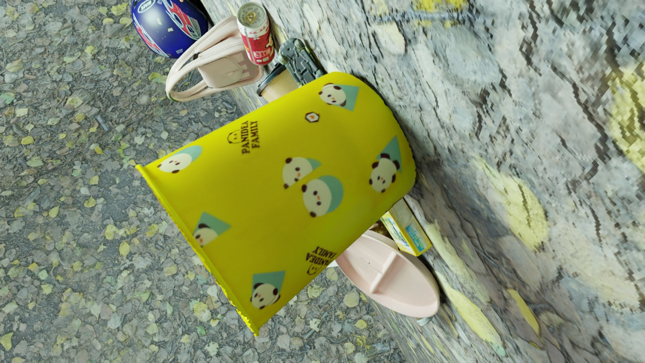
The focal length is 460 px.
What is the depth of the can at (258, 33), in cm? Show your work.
Edge pixels: (248, 2), (263, 65)
Real span ≈ 11.7 cm
Span in pixels = sqrt((263 - 248)^2 + (65 - 2)^2) = 65 px
Distance = focal length * real span / span in pixels = 460 * 11.7 / 65 = 82.8 cm
